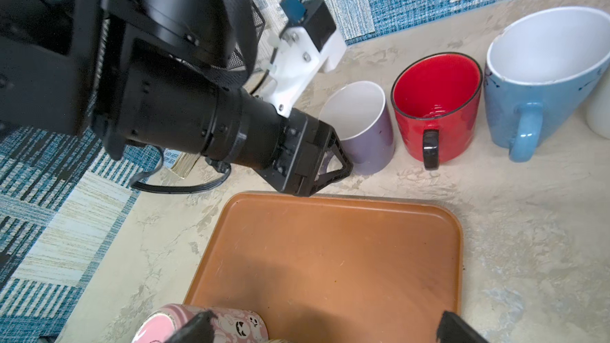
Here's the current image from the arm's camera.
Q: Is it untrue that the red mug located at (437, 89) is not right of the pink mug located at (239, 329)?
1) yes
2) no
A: 1
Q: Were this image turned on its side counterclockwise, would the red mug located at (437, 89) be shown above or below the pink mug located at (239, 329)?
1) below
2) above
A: 2
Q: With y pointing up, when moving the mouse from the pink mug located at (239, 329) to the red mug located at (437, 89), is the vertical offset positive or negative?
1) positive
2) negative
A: 1
